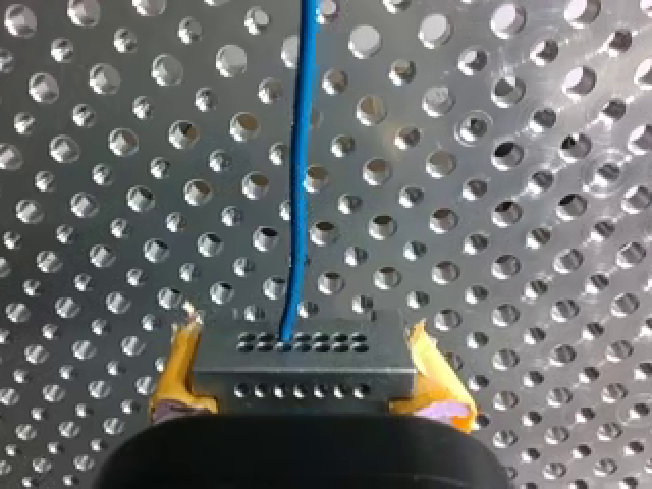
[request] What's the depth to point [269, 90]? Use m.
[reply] 0.190 m.
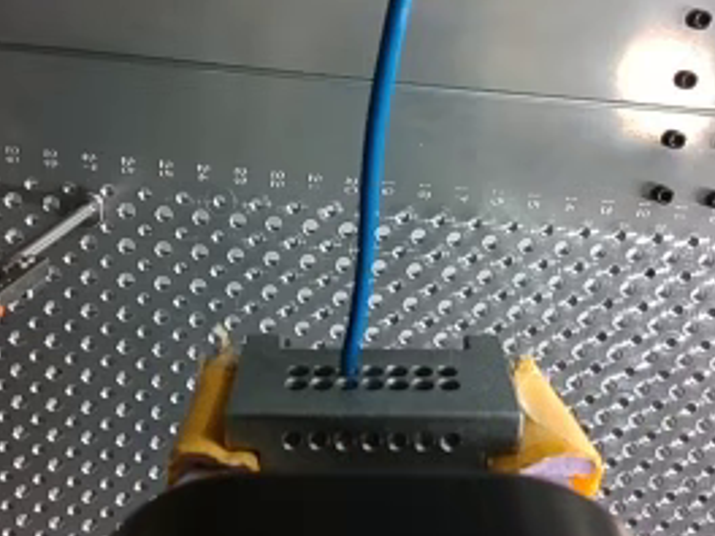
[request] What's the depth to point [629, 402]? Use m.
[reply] 0.479 m.
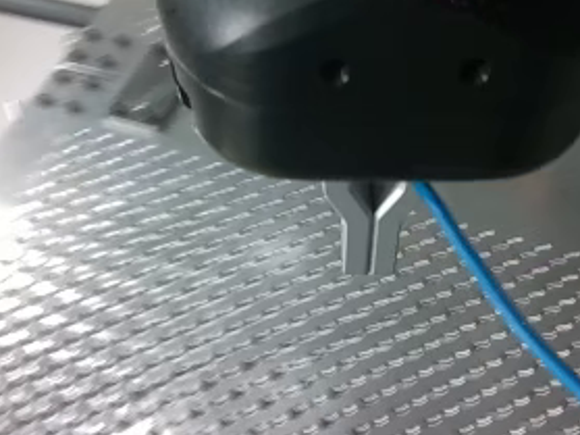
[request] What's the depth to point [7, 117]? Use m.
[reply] 0.596 m.
